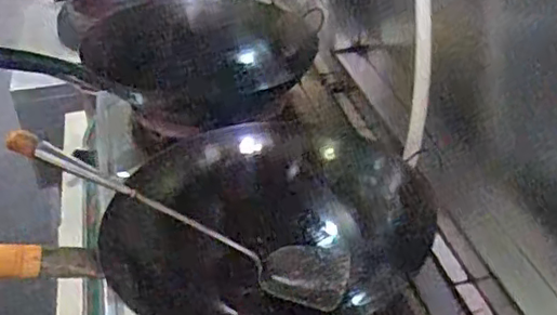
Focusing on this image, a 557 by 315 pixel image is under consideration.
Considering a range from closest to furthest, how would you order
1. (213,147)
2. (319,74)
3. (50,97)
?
(213,147)
(319,74)
(50,97)

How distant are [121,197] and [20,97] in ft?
2.666

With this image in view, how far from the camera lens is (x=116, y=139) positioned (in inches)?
46.18

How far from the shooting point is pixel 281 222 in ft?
2.484

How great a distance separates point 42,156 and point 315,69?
64.8cm

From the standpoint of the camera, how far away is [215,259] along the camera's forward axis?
722 millimetres

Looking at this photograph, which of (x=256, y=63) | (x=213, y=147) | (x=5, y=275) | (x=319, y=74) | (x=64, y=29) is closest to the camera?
(x=5, y=275)

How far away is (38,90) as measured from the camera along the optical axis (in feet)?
4.597

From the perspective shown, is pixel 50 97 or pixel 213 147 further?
pixel 50 97

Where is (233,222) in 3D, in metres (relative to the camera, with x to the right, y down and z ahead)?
(-0.053, 0.075, 0.759)

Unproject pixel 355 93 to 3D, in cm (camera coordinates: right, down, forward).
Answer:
(14.4, -12.0, 122.7)

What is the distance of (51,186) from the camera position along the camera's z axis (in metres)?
1.707

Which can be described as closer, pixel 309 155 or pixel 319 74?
pixel 309 155

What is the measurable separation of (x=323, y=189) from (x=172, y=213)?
0.173 meters

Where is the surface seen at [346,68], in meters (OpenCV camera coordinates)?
(0.141, -0.183, 1.352)

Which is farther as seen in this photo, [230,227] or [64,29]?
[64,29]

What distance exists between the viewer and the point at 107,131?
116.9cm

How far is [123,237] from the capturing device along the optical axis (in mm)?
696

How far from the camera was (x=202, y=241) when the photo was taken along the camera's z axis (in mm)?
729

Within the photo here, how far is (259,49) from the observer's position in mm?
1101

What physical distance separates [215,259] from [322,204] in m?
0.136

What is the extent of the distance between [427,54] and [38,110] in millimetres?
920

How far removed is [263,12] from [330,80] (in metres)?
0.191
